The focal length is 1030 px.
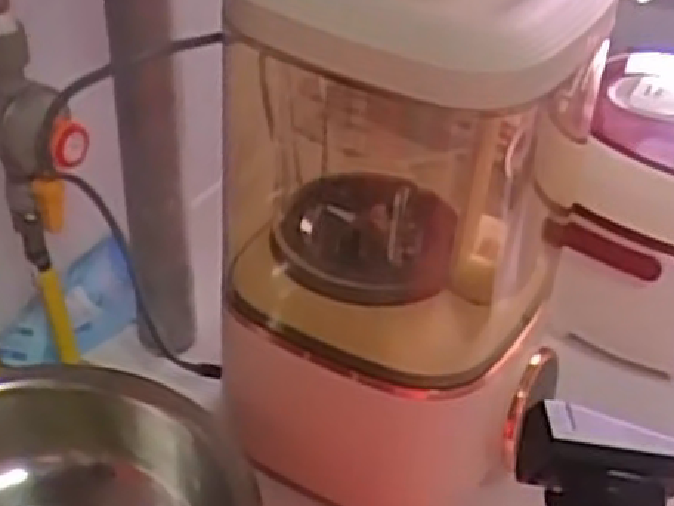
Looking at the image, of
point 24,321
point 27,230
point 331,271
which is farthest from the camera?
point 24,321

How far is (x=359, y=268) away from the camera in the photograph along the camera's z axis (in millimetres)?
689

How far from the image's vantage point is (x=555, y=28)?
561 millimetres

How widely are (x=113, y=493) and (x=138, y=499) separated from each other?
0.080ft

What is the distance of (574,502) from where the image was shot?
1.280 ft

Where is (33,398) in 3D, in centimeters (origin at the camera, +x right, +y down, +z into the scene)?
(-21.3, 10.3, 72.5)

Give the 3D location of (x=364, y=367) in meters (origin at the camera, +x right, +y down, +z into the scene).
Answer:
(0.018, 0.074, 0.658)

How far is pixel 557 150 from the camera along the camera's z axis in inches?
30.62

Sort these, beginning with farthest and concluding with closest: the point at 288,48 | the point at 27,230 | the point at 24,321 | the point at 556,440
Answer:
the point at 24,321 > the point at 27,230 > the point at 288,48 > the point at 556,440

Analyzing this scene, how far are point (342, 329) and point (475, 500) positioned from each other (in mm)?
197

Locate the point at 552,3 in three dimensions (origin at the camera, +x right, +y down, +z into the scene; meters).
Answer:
(0.120, -0.138, 0.578)

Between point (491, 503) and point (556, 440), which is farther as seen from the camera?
point (491, 503)

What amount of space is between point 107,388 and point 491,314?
11.01 inches

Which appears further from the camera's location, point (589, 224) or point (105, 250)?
point (105, 250)

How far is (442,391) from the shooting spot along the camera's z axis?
64.6 centimetres

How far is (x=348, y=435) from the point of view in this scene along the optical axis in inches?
29.58

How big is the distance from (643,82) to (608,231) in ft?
0.507

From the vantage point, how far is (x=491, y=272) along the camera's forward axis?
71.5cm

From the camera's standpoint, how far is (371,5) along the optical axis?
550 mm

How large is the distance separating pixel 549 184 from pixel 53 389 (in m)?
0.398

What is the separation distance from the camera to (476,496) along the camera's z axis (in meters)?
0.786

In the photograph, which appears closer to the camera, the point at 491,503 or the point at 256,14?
the point at 256,14

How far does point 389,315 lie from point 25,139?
268 millimetres
